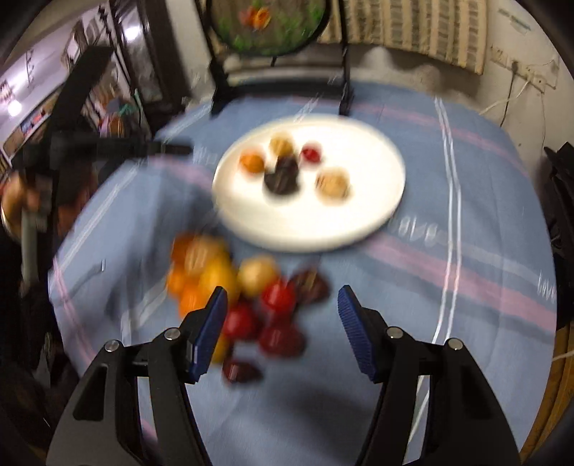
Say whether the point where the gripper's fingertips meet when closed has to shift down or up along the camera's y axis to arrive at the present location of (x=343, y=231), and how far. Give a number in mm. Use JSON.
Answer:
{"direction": "up", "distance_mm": 39}

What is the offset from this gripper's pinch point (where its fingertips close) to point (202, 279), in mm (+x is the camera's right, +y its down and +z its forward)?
(-70, 2, 45)

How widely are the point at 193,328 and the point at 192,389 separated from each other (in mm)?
152

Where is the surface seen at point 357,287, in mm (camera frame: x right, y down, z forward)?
(72, 52, 203)

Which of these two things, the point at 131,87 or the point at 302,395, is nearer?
the point at 302,395

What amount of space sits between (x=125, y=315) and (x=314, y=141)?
14.89 inches

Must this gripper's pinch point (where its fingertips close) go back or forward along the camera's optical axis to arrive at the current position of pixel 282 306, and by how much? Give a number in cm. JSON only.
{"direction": "forward", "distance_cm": 4.4}

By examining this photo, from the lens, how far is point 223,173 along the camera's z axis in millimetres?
300

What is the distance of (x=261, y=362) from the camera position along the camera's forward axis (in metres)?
0.177

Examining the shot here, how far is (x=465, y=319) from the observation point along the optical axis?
153mm

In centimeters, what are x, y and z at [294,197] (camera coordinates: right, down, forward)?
(1.3, -4.6, 27.9)

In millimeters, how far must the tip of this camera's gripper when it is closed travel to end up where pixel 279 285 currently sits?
50

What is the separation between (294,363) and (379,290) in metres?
0.106

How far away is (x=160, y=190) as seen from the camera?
34.5cm

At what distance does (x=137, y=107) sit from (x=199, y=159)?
180.5 cm

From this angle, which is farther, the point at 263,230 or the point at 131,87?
the point at 131,87

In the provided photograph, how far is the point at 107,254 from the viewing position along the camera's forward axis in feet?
0.938

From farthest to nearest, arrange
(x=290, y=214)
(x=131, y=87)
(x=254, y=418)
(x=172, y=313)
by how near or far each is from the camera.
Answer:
1. (x=131, y=87)
2. (x=290, y=214)
3. (x=172, y=313)
4. (x=254, y=418)

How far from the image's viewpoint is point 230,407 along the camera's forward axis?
152 millimetres

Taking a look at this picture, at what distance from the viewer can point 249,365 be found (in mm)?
163

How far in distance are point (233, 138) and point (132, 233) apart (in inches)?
10.19

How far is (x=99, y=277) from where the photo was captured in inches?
10.28

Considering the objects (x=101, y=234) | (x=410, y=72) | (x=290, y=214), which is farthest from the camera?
(x=410, y=72)

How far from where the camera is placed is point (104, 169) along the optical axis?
1356mm

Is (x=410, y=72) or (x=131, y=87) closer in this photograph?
(x=410, y=72)

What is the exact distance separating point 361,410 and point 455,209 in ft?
0.843

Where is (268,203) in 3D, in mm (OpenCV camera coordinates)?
(-19, -39, 280)
